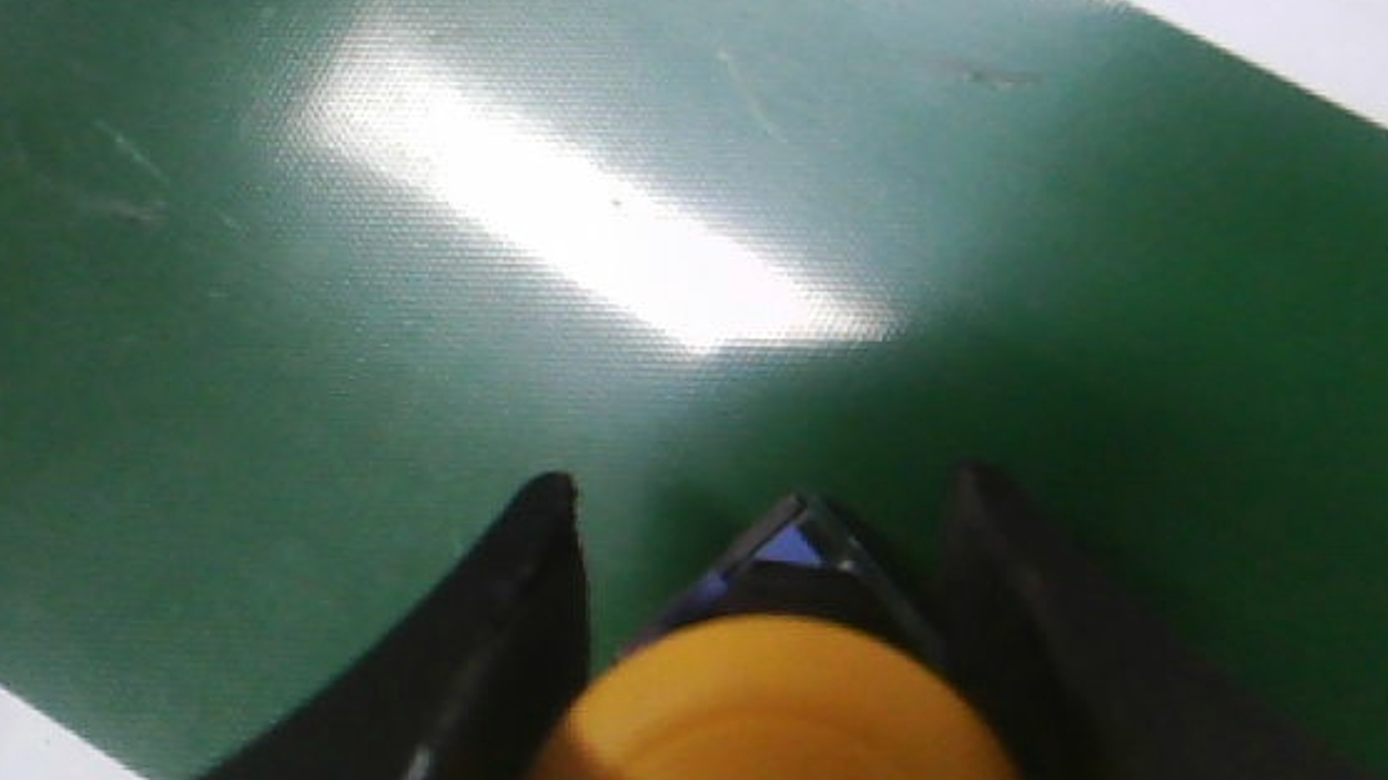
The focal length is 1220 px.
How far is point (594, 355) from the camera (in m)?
0.161
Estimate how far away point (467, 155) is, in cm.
16.5
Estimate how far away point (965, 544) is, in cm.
10.3
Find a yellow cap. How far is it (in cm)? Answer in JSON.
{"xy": [758, 736], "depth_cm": 8.1}
